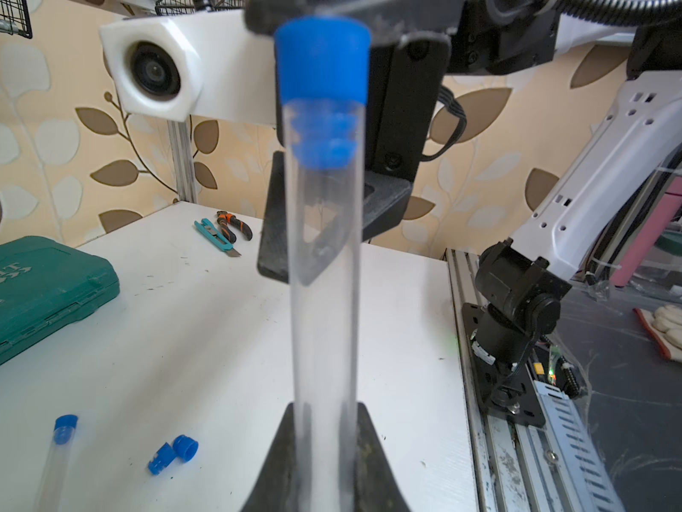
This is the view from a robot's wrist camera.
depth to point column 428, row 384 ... 36.9 cm
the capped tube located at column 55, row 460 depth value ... 24.3 cm
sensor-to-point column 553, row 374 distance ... 41.0 cm
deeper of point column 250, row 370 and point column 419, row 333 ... point column 419, row 333
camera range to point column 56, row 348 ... 33.7 cm
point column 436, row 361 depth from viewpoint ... 40.2 cm
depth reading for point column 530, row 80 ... 53.7 cm
